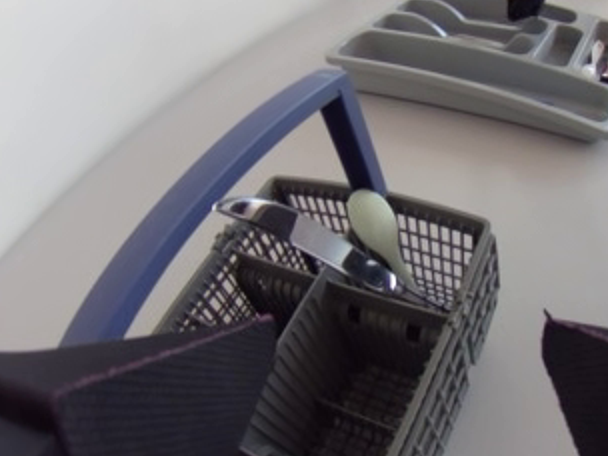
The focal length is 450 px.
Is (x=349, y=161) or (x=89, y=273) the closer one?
(x=349, y=161)

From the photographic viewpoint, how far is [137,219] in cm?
52.6

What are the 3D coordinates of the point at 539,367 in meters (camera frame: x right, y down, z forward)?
(0.159, 0.100, 0.275)

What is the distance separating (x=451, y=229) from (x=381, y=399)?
4.99 inches

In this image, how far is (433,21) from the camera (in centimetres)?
62.3

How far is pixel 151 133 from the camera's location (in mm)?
663

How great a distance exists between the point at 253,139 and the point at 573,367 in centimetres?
12.9

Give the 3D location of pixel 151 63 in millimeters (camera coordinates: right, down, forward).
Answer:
(-257, -257, 673)

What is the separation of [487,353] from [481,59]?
0.360 metres

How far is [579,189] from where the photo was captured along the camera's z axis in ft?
1.193

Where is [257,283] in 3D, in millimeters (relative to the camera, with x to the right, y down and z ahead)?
(-30, 34, 282)

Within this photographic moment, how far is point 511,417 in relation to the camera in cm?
25.9

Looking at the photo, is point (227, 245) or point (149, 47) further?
point (149, 47)

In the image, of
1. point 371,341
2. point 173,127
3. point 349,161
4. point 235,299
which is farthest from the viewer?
point 173,127

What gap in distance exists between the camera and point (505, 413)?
0.861ft

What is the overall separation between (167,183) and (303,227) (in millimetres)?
405

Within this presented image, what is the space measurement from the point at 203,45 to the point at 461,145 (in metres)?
0.499

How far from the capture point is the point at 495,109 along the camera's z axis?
0.446 metres

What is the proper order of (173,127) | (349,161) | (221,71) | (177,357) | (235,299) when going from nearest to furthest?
(177,357) → (349,161) → (235,299) → (173,127) → (221,71)

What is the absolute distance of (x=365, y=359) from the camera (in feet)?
0.957

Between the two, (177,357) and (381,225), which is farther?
(381,225)

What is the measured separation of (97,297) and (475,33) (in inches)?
25.01

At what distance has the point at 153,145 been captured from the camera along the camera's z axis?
63.6cm
